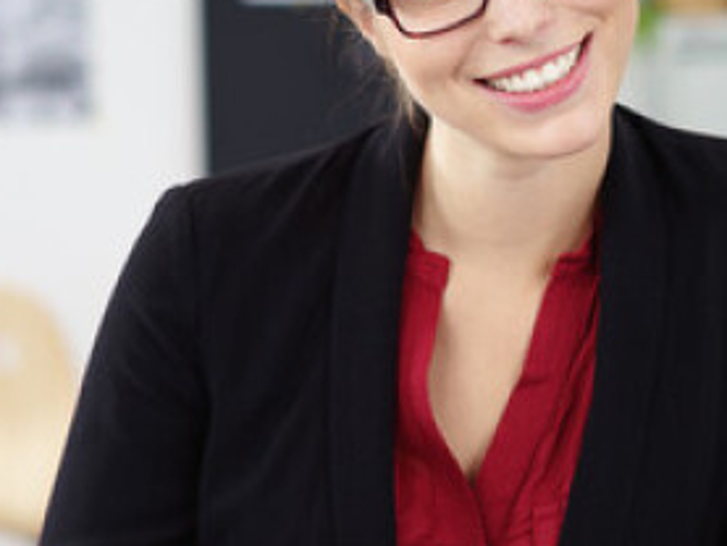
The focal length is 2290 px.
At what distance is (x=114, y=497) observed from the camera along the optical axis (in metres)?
1.68

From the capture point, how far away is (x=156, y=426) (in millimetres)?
1714

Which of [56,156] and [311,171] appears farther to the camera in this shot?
[56,156]

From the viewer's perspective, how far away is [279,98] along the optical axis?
15.8 feet

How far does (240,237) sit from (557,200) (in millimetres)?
251

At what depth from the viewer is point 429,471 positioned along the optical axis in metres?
1.76

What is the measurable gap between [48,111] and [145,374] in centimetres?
315

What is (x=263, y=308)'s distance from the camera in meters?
1.76

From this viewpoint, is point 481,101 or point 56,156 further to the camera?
point 56,156

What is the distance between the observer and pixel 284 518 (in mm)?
1731

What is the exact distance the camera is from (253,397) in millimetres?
1735

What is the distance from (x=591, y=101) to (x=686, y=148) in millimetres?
187

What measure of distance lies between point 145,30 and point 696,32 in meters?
1.16

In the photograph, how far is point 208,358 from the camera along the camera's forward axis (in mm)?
1736

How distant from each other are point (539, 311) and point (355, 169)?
0.61 ft

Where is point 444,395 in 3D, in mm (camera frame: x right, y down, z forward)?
(64, 96, 1801)

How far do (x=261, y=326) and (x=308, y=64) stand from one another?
310cm

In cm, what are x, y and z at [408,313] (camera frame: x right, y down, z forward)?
(4, 3, 182)

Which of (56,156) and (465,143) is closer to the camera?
(465,143)

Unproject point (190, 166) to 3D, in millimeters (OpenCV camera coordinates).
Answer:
(-365, -224, 4818)

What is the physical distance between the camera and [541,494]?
177 cm
